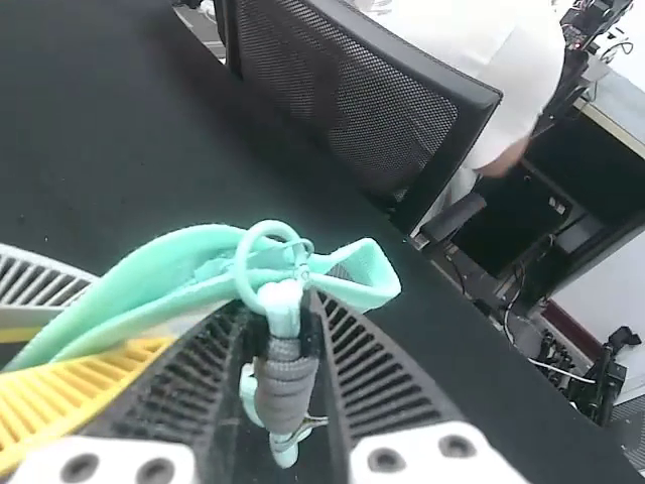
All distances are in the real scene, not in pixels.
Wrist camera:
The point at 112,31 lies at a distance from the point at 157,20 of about eight centimetres.
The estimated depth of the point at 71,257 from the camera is thirty-five centimetres.
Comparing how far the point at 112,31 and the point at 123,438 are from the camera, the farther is the point at 112,31.
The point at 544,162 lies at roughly one hundred forty-eight centimetres from the camera.
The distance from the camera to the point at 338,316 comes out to twelve centimetres.
